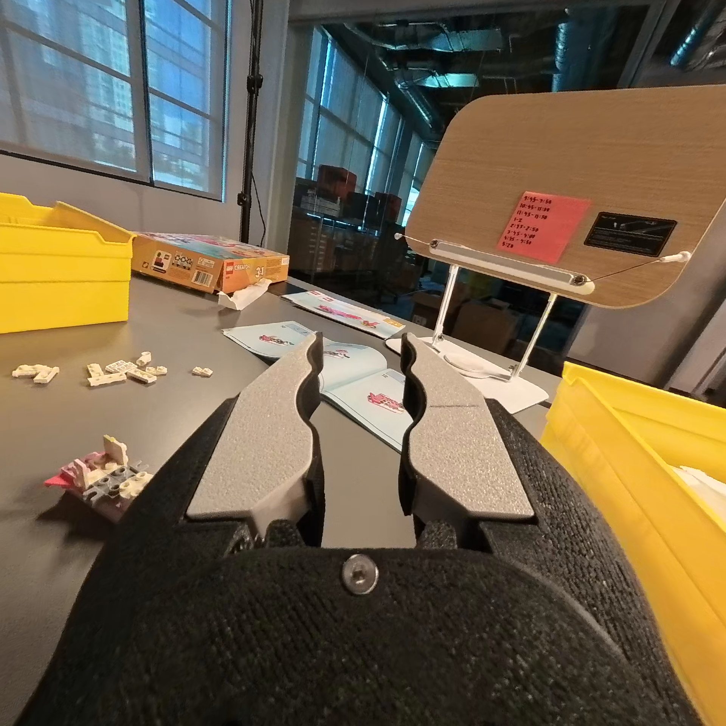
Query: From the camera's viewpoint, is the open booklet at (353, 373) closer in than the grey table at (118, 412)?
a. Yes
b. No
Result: b
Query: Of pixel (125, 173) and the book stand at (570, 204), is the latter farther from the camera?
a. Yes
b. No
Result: b
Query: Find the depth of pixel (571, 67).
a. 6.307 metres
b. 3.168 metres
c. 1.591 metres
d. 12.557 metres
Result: b
